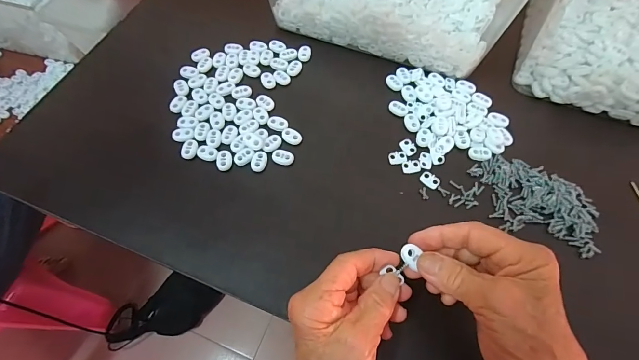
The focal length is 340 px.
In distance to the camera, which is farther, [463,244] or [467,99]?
[467,99]

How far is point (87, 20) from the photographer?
0.698 metres

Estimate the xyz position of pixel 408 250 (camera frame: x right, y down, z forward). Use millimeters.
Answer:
(66, 52, 256)

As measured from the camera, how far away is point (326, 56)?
16.68 inches

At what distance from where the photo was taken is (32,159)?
0.332 metres

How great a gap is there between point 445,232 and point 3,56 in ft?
3.100

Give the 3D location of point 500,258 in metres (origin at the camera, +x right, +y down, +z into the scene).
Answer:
(0.118, 0.051, 0.225)

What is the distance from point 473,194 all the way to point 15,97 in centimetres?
82.7

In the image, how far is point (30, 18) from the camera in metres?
0.715

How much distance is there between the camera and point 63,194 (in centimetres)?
36.9

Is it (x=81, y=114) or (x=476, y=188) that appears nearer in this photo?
(x=476, y=188)

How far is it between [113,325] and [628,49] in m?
1.208

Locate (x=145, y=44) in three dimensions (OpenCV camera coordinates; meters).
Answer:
(-0.245, -0.190, 0.486)

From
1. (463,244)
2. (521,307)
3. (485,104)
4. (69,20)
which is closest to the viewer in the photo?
(521,307)

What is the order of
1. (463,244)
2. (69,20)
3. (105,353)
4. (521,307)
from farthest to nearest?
(105,353) → (69,20) → (463,244) → (521,307)

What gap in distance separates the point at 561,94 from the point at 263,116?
329mm

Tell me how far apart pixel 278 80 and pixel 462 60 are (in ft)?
0.689

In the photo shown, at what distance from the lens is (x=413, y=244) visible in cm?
25.7

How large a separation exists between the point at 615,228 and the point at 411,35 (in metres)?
0.276

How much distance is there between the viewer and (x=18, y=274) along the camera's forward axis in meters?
0.757

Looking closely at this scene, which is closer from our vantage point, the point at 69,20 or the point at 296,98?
the point at 296,98

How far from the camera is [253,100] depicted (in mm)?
388

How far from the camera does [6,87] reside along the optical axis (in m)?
0.676
